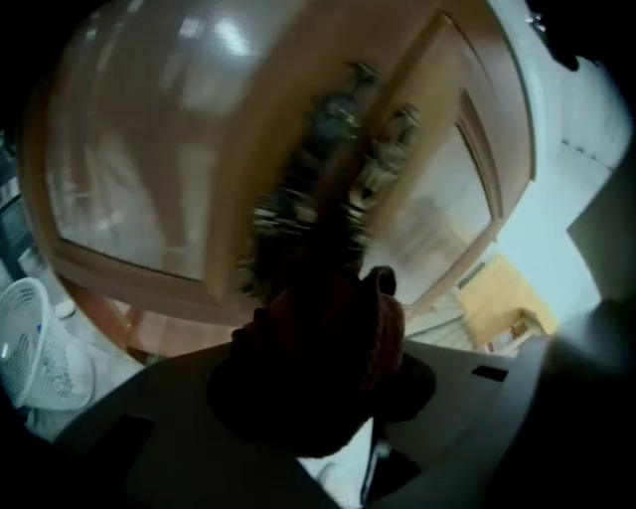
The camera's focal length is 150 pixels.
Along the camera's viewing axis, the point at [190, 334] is 25.5 centimeters out.
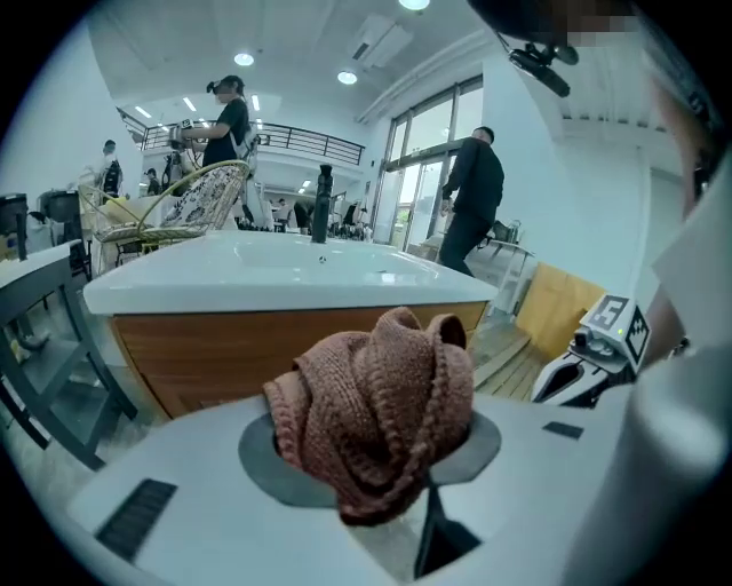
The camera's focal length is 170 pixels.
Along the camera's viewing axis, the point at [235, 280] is 11.3 centimeters out.
